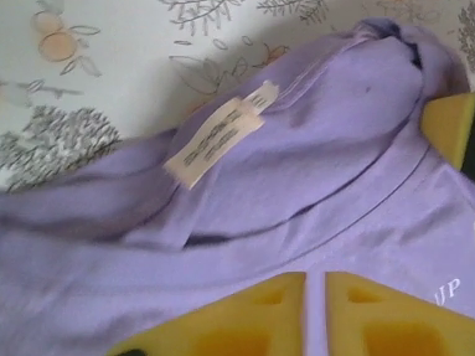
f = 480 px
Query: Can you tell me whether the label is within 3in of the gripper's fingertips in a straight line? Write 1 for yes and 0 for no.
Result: 0
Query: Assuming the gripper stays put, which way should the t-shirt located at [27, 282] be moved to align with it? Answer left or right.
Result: right
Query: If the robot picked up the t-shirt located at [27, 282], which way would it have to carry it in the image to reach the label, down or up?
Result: up
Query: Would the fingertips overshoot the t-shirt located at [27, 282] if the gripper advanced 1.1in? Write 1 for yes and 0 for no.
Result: 0
